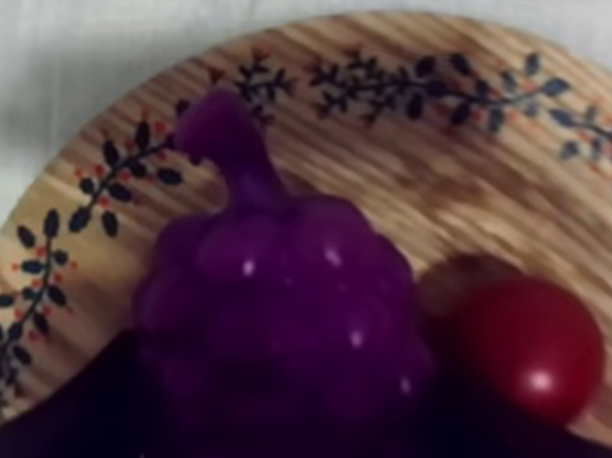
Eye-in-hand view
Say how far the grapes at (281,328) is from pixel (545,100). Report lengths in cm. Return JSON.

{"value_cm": 10.7}

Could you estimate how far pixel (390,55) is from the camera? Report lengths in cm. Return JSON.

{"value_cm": 14.8}

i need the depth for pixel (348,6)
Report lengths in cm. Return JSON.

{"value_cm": 15.7}

